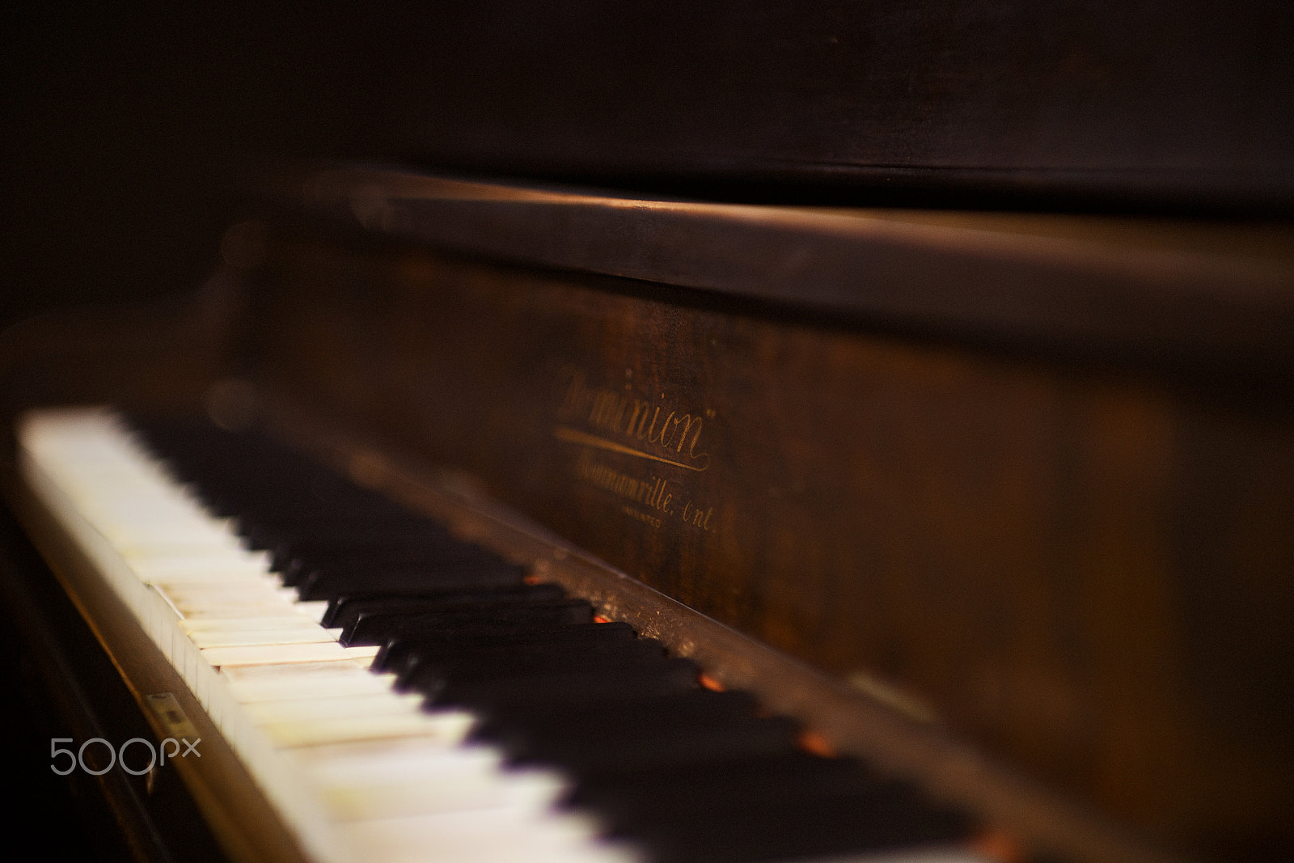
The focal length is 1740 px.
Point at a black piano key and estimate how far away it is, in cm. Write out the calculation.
Position in the image: (567, 687)
Edges: (427, 700), (694, 677)
Apparent size = sqrt((694 - 427)^2 + (700 - 677)^2) = 268 px
Real size: about 8.1 cm
Distance from the camera = focal length * real size / apparent size = 1740 * 8.1 / 268 = 52.6 cm
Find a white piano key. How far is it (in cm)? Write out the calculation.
Position in the image: (333, 705)
Edges: (247, 713), (420, 700)
Apparent size = sqrt((420 - 247)^2 + (713 - 700)^2) = 173 px
Real size: about 5.2 cm
Distance from the camera = focal length * real size / apparent size = 1740 * 5.2 / 173 = 52.3 cm
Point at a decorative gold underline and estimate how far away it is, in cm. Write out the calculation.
Position in the image: (611, 446)
Edges: (553, 429), (703, 470)
Apparent size = sqrt((703 - 553)^2 + (470 - 429)^2) = 156 px
Real size: about 5.9 cm
Distance from the camera = focal length * real size / apparent size = 1740 * 5.9 / 156 = 65.8 cm
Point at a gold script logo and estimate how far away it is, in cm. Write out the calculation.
Position in the image: (631, 425)
Edges: (562, 404), (709, 454)
Apparent size = sqrt((709 - 562)^2 + (454 - 404)^2) = 155 px
Real size: about 5.5 cm
Distance from the camera = focal length * real size / apparent size = 1740 * 5.5 / 155 = 61.7 cm
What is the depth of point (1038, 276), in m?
0.43
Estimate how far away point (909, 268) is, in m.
0.46
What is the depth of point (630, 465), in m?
0.62
